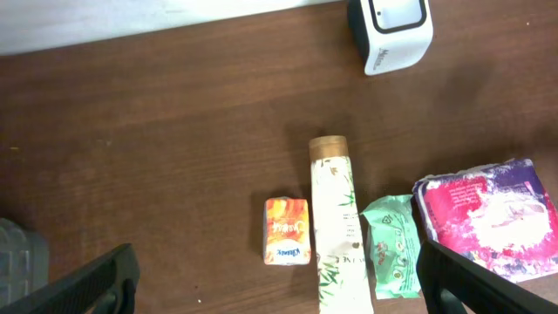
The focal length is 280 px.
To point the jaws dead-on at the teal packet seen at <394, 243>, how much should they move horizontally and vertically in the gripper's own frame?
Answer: right 12.7 cm; down 15.0 cm
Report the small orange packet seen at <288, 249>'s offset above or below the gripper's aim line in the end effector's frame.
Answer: down 17.1 cm
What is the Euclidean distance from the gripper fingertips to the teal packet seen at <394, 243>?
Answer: approximately 25.9 cm
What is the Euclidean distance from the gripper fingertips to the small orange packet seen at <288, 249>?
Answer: approximately 24.8 cm
